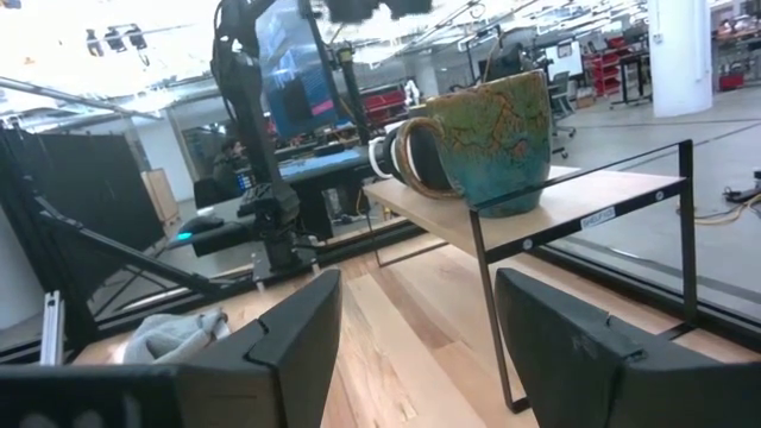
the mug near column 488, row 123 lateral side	right
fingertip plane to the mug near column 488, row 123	21 cm
